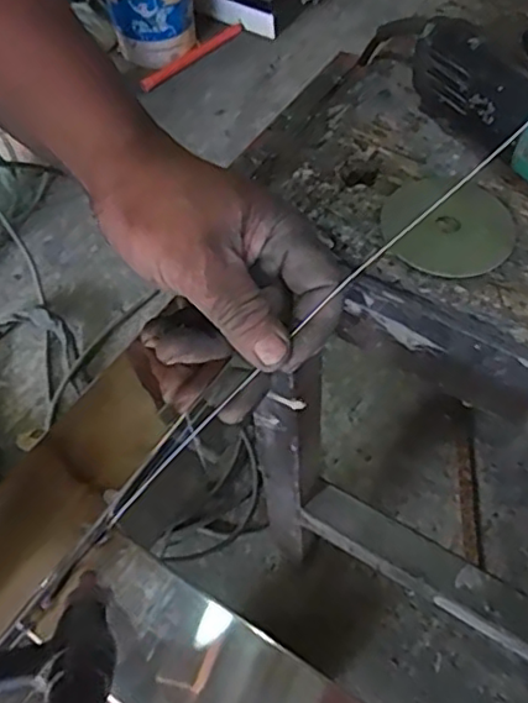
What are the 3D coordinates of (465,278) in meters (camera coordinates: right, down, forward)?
(0.116, -0.042, 0.395)

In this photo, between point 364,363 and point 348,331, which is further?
point 364,363

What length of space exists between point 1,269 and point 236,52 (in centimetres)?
76.0

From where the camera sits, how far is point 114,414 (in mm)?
624

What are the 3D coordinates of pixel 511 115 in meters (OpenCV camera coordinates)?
(0.148, -0.141, 0.396)

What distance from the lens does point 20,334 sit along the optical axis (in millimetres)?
1249

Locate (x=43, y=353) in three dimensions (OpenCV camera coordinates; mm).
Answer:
(-364, -2, 1231)

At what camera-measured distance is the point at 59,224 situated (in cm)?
136.5

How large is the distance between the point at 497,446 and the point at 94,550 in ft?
2.91

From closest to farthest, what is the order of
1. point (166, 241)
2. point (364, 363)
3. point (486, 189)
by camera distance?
point (166, 241) < point (486, 189) < point (364, 363)

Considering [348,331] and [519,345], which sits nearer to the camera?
[519,345]

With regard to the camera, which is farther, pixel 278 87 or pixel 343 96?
pixel 278 87

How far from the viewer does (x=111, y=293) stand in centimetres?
129.0

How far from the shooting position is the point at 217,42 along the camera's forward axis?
164.5cm

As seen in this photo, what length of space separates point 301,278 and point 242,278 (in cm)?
2.6

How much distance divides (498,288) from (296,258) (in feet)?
0.47

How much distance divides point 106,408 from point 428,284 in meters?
0.33

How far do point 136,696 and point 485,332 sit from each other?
0.807 ft

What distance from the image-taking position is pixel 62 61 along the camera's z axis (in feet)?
1.02

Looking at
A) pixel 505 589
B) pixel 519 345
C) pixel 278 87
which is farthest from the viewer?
pixel 278 87

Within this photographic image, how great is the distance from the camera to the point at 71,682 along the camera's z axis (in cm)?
24.8

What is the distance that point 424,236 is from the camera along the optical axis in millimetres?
413

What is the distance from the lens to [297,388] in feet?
1.98
